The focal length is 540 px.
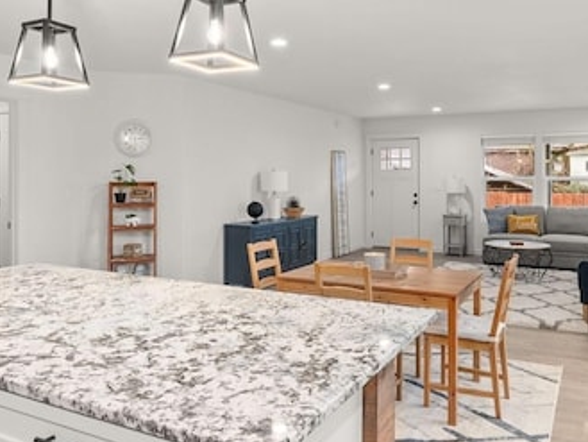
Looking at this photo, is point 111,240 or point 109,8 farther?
point 111,240

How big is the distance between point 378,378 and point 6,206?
5600 millimetres

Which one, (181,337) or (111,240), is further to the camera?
(111,240)

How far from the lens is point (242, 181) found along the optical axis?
6.51 m

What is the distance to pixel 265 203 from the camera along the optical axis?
6.97 m

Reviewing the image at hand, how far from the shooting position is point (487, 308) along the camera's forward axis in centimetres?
522

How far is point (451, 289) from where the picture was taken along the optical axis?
3.05 m

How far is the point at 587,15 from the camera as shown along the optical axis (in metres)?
3.38

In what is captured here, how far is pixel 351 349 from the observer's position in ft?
4.84

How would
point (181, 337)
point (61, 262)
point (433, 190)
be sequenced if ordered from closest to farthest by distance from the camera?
point (181, 337) → point (61, 262) → point (433, 190)

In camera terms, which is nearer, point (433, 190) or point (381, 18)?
point (381, 18)

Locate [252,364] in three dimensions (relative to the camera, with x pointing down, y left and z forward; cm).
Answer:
(35, 10, 139)

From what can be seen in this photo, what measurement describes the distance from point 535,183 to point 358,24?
6.02 meters

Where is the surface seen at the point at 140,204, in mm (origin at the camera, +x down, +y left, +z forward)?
(-172, 1496, 5373)

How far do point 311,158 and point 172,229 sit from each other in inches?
122

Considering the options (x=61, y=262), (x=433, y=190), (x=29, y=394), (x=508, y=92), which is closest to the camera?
(x=29, y=394)

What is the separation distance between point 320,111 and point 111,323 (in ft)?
22.7

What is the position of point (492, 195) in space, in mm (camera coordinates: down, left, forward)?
(-432, -3355, 8863)

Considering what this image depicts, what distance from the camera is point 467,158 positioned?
8.93 metres

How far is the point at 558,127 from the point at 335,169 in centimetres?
362

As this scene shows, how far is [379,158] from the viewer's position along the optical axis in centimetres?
983

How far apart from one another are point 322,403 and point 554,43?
4.04 metres

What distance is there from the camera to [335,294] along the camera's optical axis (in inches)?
122
